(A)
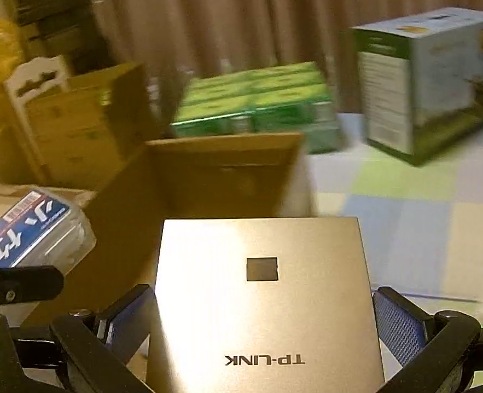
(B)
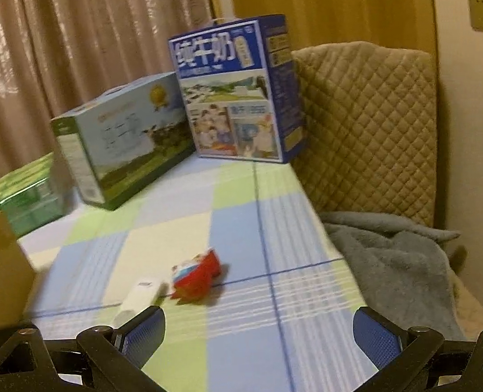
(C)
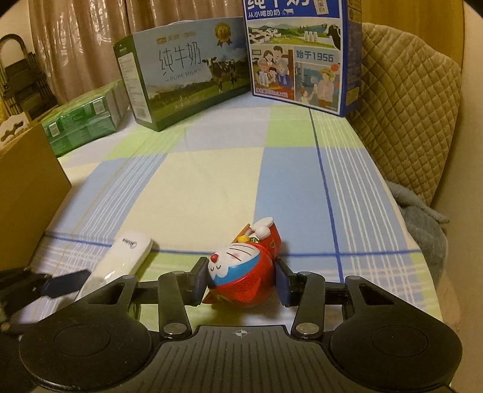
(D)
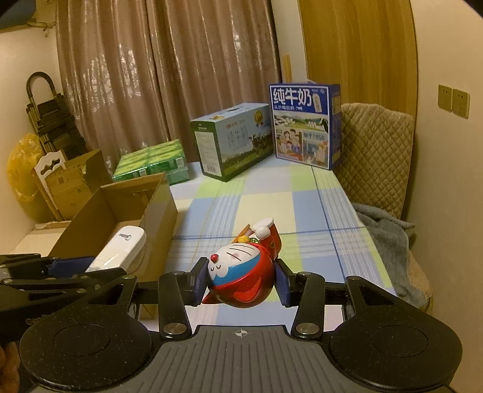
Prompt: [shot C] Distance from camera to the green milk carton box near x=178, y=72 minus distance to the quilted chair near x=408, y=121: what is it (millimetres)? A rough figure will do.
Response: -62 mm

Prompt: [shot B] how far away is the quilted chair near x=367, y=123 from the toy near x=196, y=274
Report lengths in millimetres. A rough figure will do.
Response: 555 mm

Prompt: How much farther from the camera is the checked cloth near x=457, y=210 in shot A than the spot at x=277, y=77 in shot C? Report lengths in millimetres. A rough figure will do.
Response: 77 mm

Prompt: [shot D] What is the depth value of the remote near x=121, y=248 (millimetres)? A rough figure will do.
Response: 192 mm

